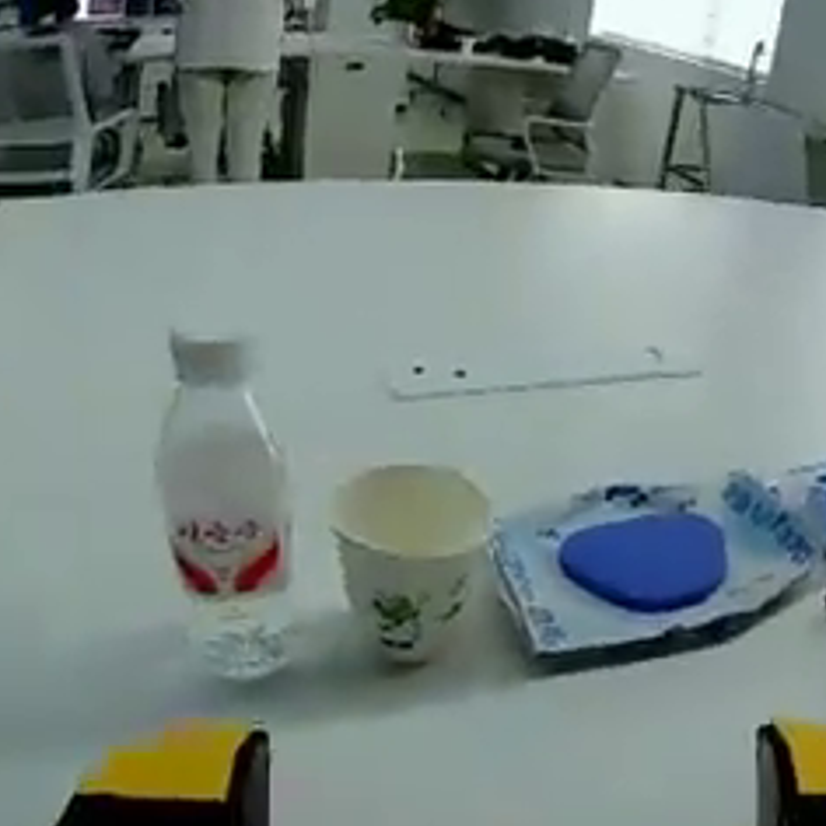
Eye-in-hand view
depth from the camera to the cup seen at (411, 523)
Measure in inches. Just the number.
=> 13.1
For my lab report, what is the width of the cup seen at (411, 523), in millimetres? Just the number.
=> 62
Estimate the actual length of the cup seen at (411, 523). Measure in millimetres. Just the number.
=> 96
